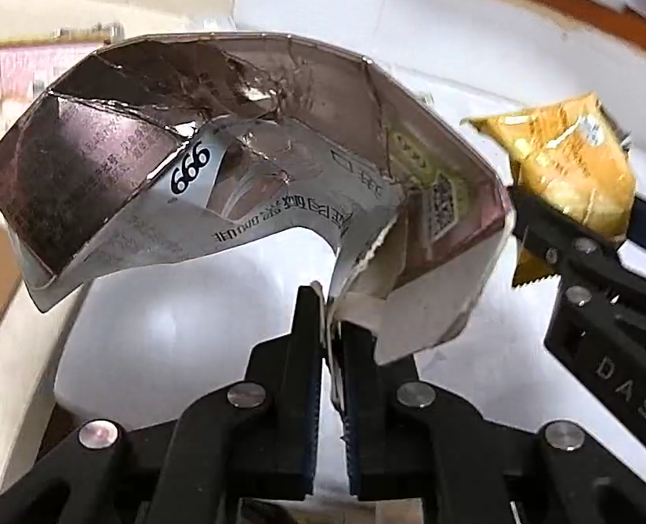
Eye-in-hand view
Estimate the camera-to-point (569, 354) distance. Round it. 11 centimeters.
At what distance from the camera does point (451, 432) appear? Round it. 8 centimeters.
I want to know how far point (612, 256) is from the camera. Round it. 14 centimeters.
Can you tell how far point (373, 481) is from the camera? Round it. 8 centimeters.
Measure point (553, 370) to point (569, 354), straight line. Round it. 24 centimeters.
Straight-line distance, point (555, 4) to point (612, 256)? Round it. 36 centimeters.
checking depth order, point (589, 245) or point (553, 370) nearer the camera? Point (589, 245).
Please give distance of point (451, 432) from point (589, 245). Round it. 9 centimeters.
